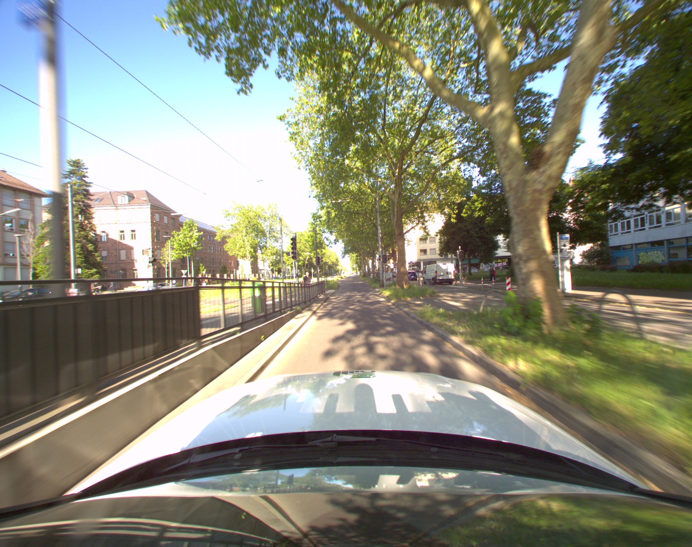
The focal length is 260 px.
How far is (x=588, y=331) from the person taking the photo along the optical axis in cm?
406

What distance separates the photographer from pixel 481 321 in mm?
5755

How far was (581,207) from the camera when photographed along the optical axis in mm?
14511

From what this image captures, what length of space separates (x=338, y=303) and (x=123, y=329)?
11992mm

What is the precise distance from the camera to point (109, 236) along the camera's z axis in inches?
1991

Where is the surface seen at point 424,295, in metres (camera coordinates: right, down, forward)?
(4.05, 1.26, 14.27)

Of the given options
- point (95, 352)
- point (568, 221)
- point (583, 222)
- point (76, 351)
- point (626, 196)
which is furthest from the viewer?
point (568, 221)

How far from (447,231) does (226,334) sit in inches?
1405

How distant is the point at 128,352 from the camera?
2.44 meters

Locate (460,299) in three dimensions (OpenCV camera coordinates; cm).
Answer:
(543, 136, 1280)

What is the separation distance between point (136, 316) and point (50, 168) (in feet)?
4.45

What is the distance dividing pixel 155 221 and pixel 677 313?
221 feet

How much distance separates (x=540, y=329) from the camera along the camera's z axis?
14.1 feet

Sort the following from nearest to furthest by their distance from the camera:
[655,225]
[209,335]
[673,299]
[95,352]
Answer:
[95,352], [209,335], [673,299], [655,225]

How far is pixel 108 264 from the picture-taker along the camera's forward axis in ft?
166

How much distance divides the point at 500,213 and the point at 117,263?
214 feet

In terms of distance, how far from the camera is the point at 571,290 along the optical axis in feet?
48.2

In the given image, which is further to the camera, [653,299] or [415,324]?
[653,299]

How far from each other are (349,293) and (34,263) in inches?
1588

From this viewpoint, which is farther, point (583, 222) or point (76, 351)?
point (583, 222)

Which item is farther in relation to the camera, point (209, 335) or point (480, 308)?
point (480, 308)

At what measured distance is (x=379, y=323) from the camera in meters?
7.96

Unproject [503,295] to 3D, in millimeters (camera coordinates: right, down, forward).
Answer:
(2709, 416, 4597)
